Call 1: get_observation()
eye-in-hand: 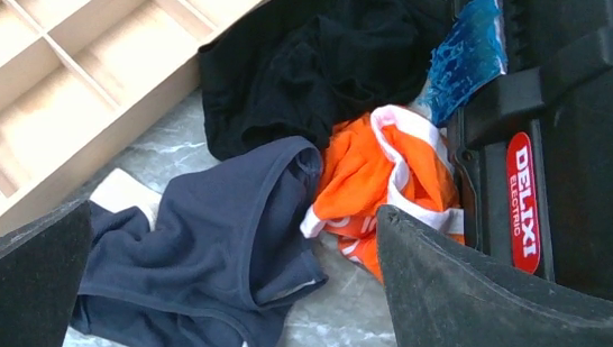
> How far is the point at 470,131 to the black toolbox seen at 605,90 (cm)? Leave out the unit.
8.7
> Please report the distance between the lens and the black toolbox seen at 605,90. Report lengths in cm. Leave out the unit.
23.6
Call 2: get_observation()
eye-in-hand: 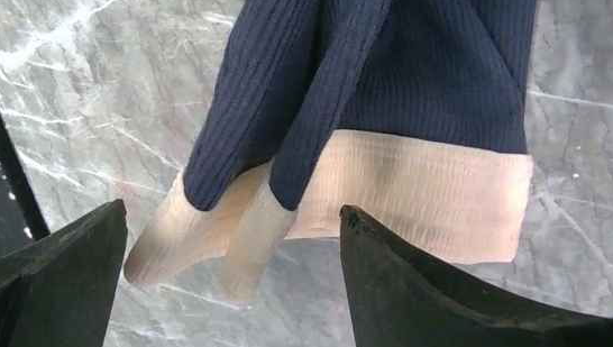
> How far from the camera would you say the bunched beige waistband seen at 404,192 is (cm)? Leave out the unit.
16.3
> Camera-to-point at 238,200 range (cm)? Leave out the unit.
13.2
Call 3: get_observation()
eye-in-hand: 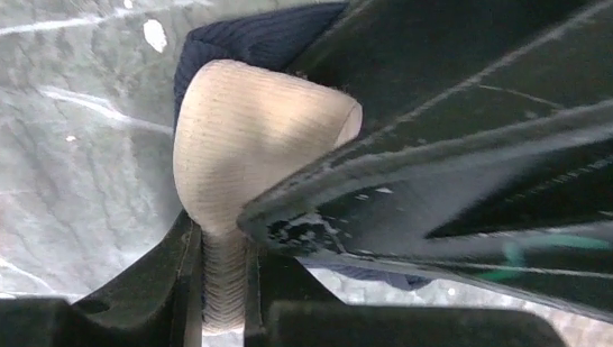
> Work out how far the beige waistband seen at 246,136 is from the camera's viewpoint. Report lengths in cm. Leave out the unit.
11.0
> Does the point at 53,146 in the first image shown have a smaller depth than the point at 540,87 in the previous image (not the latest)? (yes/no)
No.
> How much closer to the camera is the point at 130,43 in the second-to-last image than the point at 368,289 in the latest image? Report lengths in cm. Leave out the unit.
3.2
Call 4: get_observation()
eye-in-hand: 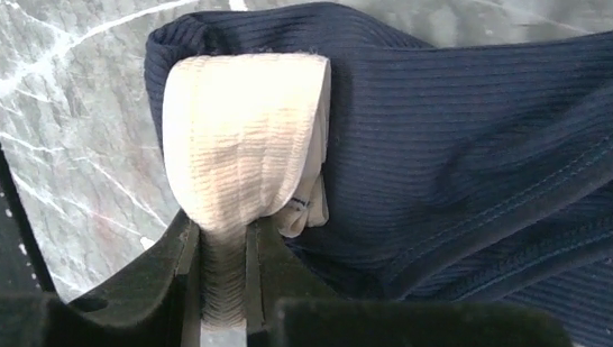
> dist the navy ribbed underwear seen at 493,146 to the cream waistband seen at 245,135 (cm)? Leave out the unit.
6.1
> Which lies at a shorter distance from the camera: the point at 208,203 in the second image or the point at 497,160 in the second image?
point at 208,203 in the second image
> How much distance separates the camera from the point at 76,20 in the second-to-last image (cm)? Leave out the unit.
11.1
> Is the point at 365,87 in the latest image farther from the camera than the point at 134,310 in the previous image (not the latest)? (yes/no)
Yes.
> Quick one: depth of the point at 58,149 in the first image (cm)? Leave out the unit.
41.2
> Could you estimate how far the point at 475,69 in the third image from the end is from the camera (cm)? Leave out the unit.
14.8
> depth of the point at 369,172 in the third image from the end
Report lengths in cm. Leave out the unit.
16.4
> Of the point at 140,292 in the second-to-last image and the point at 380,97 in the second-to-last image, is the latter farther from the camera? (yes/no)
Yes.
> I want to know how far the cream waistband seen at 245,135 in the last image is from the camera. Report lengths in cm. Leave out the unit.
10.9
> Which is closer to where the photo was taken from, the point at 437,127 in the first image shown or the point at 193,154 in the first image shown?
point at 437,127 in the first image shown
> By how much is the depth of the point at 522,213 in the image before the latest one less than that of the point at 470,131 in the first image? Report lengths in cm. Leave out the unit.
23.0
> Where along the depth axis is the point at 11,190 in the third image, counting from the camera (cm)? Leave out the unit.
13.1
